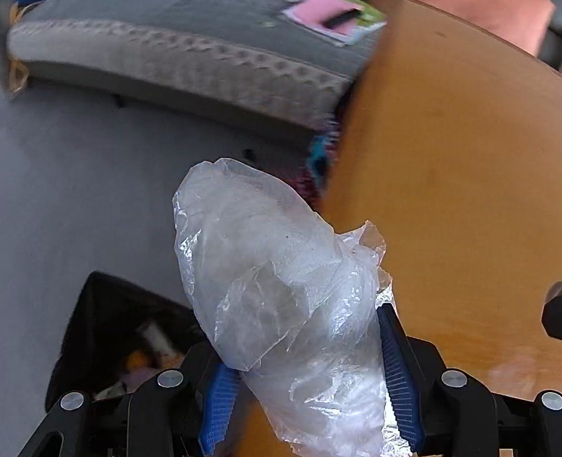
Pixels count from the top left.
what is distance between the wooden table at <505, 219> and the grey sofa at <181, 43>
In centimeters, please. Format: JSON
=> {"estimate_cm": 79.2}
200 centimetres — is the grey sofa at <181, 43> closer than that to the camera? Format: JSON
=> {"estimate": true}
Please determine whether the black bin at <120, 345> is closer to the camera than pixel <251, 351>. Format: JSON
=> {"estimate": false}
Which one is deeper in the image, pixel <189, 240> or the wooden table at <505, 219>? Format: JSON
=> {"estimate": "wooden table at <505, 219>"}
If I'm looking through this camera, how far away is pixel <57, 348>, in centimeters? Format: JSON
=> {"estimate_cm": 76.8}
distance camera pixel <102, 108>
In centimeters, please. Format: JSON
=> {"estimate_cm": 116.8}
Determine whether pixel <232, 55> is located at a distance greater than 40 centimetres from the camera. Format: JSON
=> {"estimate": true}
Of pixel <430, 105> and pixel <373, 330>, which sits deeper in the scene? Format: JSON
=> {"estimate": "pixel <430, 105>"}
